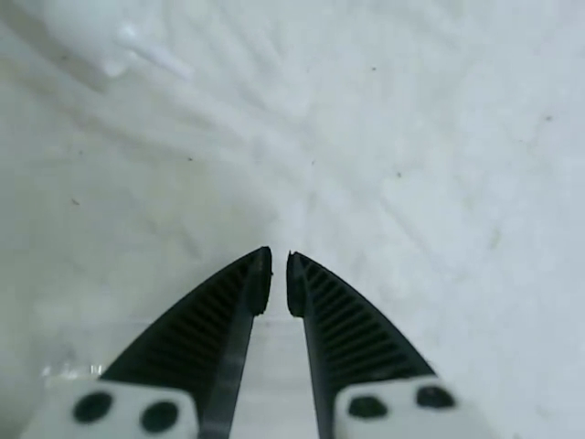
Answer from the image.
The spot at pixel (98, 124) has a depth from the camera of 14.5 cm.
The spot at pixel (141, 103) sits 14.6 cm from the camera.
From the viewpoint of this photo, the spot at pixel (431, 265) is 17.0 cm away.
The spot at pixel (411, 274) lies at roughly 16.9 cm from the camera.
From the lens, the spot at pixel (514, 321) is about 18.1 cm away.
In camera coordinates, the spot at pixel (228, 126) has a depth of 15.1 cm.
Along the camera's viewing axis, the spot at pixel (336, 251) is 16.3 cm out.
